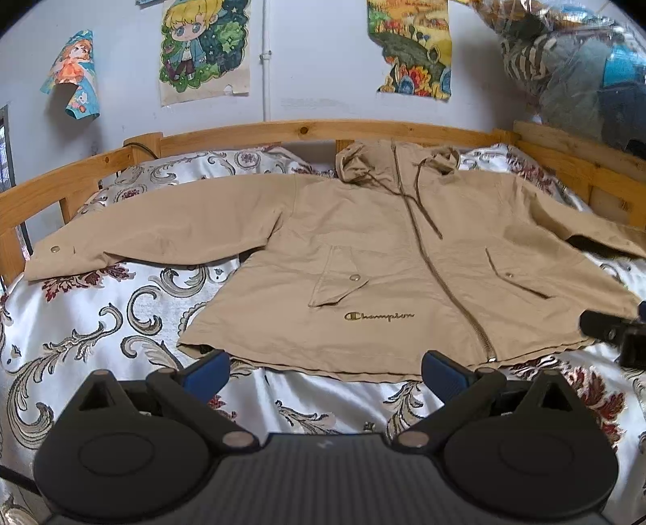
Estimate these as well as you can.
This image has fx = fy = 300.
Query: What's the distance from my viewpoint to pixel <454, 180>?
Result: 62.0cm
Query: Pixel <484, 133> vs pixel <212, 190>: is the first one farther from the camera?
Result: yes
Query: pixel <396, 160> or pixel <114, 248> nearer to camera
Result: pixel <114, 248>
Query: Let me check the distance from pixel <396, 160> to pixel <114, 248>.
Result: 58.2cm
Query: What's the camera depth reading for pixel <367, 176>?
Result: 63.7cm
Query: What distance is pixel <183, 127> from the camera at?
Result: 69.1cm
